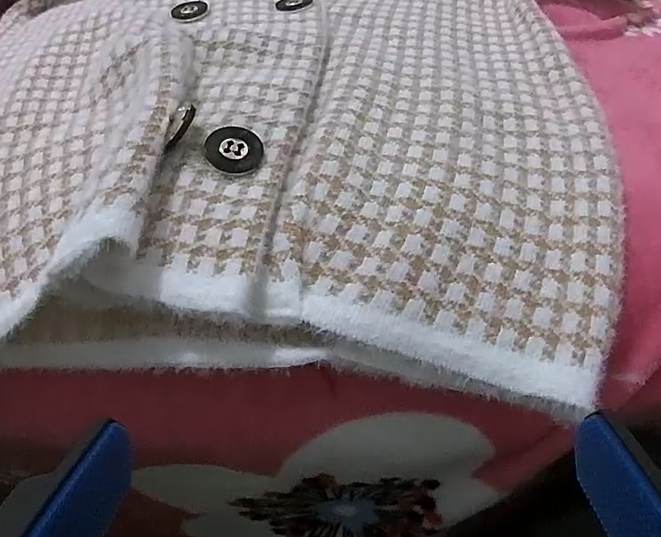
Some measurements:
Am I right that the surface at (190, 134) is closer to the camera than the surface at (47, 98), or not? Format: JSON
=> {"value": true}
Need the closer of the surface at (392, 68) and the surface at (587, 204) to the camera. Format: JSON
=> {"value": "surface at (587, 204)"}
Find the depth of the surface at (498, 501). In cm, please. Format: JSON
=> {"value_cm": 27}
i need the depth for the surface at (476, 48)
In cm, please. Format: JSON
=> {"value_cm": 33}
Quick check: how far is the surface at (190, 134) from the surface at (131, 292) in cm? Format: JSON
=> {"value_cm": 9}
